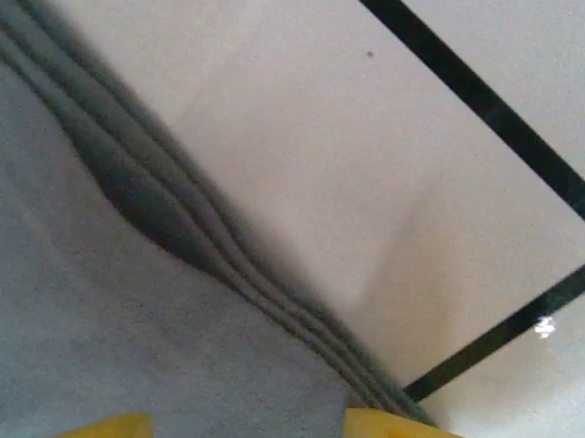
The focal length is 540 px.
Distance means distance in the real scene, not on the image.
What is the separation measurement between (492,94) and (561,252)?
27mm

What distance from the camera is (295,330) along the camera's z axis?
0.321 feet

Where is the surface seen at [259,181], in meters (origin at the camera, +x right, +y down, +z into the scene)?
(-0.006, -0.006, 0.093)

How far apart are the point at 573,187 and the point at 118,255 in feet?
0.249

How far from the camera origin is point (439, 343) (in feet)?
0.315

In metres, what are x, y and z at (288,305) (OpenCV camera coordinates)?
(-0.001, 0.016, 0.098)

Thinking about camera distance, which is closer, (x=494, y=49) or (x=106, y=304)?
(x=494, y=49)

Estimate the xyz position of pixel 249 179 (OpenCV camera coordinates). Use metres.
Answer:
(-0.008, -0.007, 0.093)

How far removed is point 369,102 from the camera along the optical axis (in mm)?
86

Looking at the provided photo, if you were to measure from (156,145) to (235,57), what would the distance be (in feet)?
0.067

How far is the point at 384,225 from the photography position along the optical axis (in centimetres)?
9.1

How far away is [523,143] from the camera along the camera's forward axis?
84mm

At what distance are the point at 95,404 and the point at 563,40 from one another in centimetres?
10.7

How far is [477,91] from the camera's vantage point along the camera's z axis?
0.083 meters

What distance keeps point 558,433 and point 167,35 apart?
0.096m

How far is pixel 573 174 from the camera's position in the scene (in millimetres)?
84

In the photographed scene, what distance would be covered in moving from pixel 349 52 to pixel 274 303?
4.5 cm

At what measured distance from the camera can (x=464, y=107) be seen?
0.274ft

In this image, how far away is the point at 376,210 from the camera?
9.1 cm
